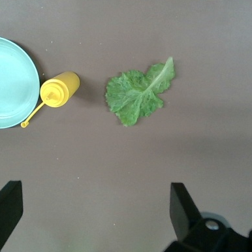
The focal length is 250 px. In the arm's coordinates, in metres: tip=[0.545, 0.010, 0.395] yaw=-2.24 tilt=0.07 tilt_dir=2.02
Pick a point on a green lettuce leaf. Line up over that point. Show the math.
Green lettuce leaf: pixel (139, 90)
Spot straight below the gripper: (113, 92)
Error right in the picture ≈ 0.054 m
Error up in the picture ≈ 0.004 m
Picture right, in the arm's axes = (cos(yaw), sin(yaw)) = (cos(-2.24), sin(-2.24)) = (-0.620, -0.784)
Picture up, in the arm's axes = (-sin(yaw), cos(yaw)) = (0.784, -0.620)
Move = error right * picture right + error up * picture up = 0.054 * (-0.620, -0.784) + 0.004 * (0.784, -0.620) = (-0.030, -0.045) m
Goal = tip + move = (0.545, 0.010) + (-0.030, -0.045) = (0.515, -0.035) m
Length of the move = sqrt((-0.030)^2 + (-0.045)^2) = 0.054 m
Lined up to begin with (within 0.02 m)? 0.054 >= 0.02, so no
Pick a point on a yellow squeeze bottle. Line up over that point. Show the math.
Yellow squeeze bottle: pixel (59, 88)
Spot straight below the gripper: (113, 92)
Error right in the picture ≈ -0.082 m
Error up in the picture ≈ 0.030 m
Picture right, in the arm's axes = (cos(yaw), sin(yaw)) = (cos(-2.24), sin(-2.24)) = (-0.620, -0.784)
Picture up, in the arm's axes = (-sin(yaw), cos(yaw)) = (0.784, -0.620)
Move = error right * picture right + error up * picture up = -0.082 * (-0.620, -0.784) + 0.030 * (0.784, -0.620) = (0.074, 0.046) m
Goal = tip + move = (0.545, 0.010) + (0.074, 0.046) = (0.619, 0.056) m
Length of the move = sqrt(0.074^2 + 0.046^2) = 0.087 m
Lined up to begin with (within 0.02 m)? 0.087 >= 0.02, so no
